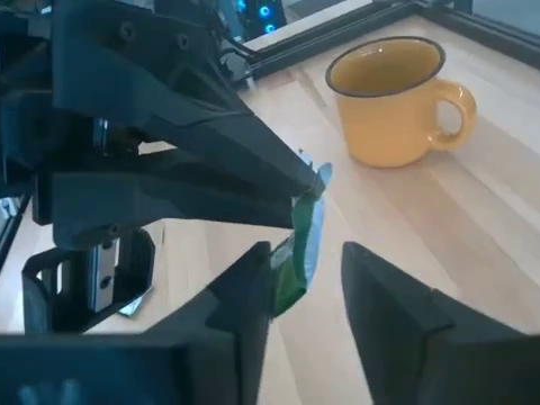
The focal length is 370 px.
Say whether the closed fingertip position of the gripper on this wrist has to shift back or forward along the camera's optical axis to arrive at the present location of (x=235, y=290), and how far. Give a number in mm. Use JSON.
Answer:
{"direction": "back", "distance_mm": 37}

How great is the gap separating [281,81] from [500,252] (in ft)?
1.41

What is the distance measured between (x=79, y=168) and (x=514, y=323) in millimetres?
276

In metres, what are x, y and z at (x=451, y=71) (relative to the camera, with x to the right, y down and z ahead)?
(0.238, -0.172, 0.472)

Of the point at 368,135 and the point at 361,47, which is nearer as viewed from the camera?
the point at 368,135

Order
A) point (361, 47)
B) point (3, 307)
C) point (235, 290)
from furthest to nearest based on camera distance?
point (3, 307), point (361, 47), point (235, 290)

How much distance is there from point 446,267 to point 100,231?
0.26m

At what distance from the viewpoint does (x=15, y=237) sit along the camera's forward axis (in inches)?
20.40

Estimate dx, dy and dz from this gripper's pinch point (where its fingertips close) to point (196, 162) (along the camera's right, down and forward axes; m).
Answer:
(-0.037, -0.032, 0.014)

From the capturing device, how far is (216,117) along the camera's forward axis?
0.356 ft

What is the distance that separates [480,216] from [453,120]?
11.1 centimetres

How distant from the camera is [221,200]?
0.360 feet

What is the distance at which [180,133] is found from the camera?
10.6 cm

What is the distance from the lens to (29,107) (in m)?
0.12

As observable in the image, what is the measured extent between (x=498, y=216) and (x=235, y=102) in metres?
0.28

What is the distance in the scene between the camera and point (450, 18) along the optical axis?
0.55 m

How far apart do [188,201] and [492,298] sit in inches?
9.68

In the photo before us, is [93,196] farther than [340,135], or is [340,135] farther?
[340,135]

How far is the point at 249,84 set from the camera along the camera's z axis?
0.62 meters

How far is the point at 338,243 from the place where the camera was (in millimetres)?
337

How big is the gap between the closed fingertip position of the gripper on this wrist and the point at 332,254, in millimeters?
227

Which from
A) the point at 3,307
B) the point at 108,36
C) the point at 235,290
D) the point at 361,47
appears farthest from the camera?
the point at 3,307

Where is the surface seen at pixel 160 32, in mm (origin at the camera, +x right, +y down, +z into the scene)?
(-35, -55, 118)

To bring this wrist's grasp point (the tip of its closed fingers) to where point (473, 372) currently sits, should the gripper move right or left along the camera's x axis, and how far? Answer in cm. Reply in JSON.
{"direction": "right", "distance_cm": 1.7}

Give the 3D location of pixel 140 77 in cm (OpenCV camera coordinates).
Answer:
(-3.7, -3.5, 10.3)

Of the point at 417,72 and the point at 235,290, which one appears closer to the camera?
the point at 235,290

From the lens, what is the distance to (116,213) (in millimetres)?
121
